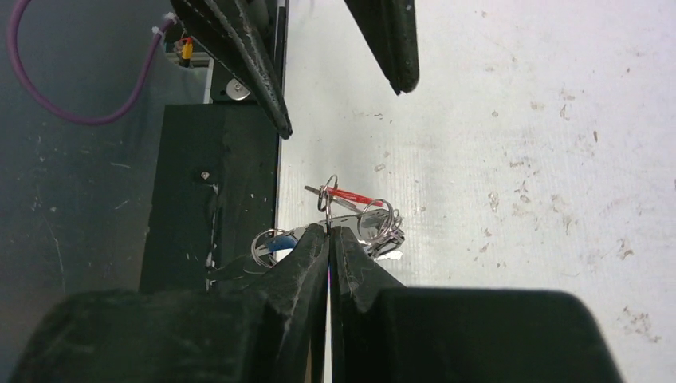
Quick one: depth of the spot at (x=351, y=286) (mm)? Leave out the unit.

82

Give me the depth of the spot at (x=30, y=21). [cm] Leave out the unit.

44.3

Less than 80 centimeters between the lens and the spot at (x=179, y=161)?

yep

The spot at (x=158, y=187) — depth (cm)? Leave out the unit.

37.4

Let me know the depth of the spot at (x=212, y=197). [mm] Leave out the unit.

369

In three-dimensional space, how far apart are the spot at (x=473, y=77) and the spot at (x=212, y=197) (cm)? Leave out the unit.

32.4

